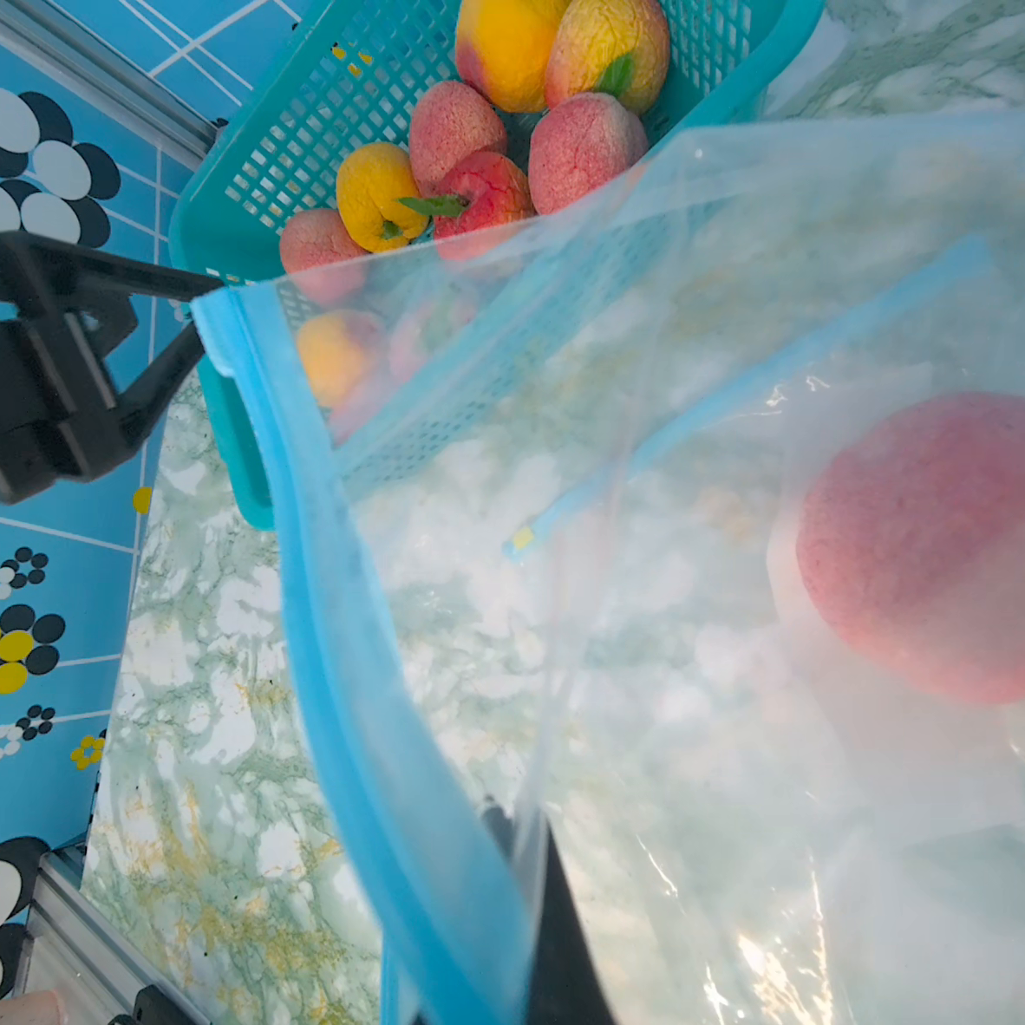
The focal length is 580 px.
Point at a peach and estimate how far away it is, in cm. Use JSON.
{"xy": [455, 127], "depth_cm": 35.4}
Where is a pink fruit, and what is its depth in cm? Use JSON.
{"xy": [589, 142], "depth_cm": 29.5}
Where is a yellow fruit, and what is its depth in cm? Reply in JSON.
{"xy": [375, 175], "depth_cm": 38.9}
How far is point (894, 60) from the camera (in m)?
0.289
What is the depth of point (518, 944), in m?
0.067
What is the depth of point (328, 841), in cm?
39.7
